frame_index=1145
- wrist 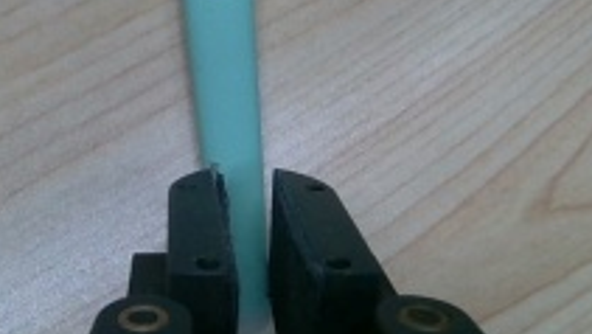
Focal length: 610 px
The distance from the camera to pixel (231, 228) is 98 millimeters.
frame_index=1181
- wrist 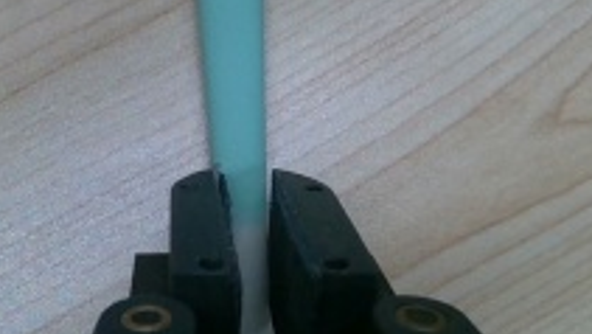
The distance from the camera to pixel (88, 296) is 106 millimeters.
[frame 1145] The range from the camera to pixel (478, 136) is 133 millimeters.
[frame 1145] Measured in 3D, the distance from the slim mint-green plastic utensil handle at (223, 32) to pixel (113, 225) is 42 millimeters.
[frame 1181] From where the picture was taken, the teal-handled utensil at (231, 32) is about 108 millimeters away.
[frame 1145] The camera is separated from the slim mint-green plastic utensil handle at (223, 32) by 103 millimeters.
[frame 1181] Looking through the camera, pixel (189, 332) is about 67 millimeters away.
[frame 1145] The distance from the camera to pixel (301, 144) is 125 millimeters.
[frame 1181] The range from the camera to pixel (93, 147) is 113 millimeters.
